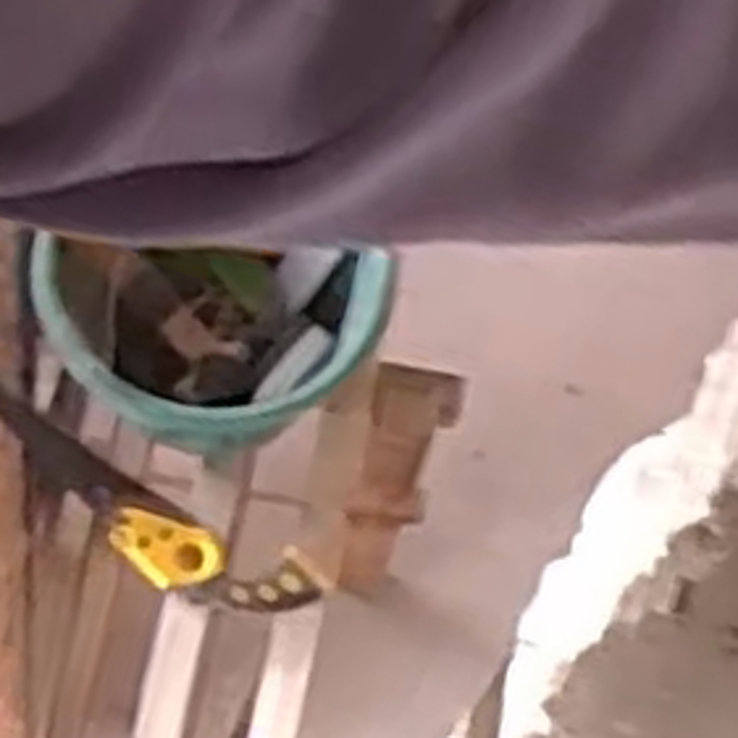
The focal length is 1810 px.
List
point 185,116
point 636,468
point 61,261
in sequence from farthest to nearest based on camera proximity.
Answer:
point 61,261
point 636,468
point 185,116

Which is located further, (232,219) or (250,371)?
(250,371)

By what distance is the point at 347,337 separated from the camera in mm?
1368

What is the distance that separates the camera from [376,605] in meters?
2.308

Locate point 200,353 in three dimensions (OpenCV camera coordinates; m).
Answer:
(-0.131, -0.013, 1.415)

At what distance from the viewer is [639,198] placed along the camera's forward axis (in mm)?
311

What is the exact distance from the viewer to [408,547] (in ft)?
7.977

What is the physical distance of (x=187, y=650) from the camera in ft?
4.632

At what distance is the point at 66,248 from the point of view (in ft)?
4.604

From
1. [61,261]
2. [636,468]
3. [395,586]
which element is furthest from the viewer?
[395,586]

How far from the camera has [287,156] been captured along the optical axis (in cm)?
30.0

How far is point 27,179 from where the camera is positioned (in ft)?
0.950

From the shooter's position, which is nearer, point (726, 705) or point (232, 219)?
point (232, 219)

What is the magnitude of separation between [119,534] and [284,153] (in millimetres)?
1161

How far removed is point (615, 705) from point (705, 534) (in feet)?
0.959

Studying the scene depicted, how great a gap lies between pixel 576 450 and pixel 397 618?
315mm

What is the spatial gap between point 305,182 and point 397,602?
6.700 feet

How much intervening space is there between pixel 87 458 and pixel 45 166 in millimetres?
1194

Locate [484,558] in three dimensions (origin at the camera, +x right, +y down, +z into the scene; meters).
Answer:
(0.154, 0.253, 2.429)

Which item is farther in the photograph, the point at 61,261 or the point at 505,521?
the point at 505,521

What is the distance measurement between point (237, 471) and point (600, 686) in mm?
385

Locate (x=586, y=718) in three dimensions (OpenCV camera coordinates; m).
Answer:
(0.156, 0.250, 1.298)

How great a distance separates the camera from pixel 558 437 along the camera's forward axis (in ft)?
7.706
